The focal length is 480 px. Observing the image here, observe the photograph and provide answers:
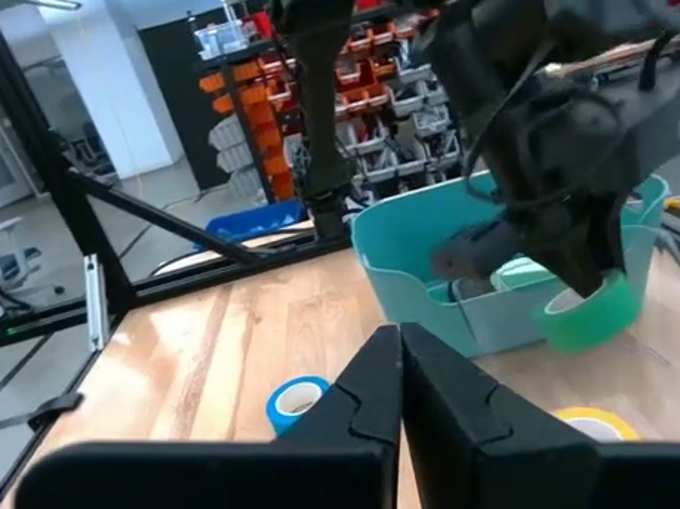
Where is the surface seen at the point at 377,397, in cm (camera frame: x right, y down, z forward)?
(0.5, 2.1, 6.9)

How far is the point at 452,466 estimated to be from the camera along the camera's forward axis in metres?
0.066

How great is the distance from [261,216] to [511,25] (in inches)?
92.29

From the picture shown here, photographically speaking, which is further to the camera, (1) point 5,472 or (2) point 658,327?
(1) point 5,472

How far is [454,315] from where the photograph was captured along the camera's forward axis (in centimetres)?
41.0

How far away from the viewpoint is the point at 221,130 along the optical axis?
276.1 cm

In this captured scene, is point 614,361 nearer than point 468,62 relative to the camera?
No

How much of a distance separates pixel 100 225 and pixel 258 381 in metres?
0.393

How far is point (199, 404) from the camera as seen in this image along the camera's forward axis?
0.507 metres

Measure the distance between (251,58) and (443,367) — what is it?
267.4cm

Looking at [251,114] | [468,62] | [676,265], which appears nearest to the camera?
[468,62]

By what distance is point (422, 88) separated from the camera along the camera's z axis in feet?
7.417

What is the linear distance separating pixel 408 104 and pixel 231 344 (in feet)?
6.317

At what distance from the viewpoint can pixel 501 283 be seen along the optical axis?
46.8cm

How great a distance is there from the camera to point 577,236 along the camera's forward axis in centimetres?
29.7

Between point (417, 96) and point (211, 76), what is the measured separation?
1103 mm

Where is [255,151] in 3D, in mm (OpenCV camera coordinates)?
(-469, -572, 2677)

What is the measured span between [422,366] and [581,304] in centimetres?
27.4

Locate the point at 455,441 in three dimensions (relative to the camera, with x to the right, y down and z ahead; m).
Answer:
(0.016, 0.025, 0.064)

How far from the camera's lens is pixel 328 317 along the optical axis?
59.7 centimetres

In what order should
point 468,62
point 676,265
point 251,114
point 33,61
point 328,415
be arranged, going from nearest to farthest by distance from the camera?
point 328,415
point 468,62
point 676,265
point 251,114
point 33,61

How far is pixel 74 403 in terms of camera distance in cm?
56.8

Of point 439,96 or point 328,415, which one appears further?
point 439,96
